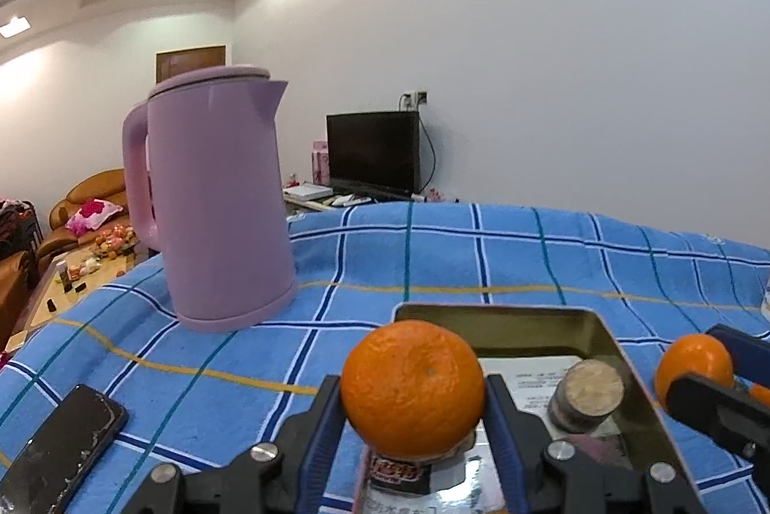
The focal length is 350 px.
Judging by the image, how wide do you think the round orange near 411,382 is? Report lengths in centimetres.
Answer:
4 cm.
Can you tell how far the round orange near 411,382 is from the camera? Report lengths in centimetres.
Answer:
10 cm.
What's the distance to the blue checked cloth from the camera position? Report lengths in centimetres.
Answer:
21 cm.
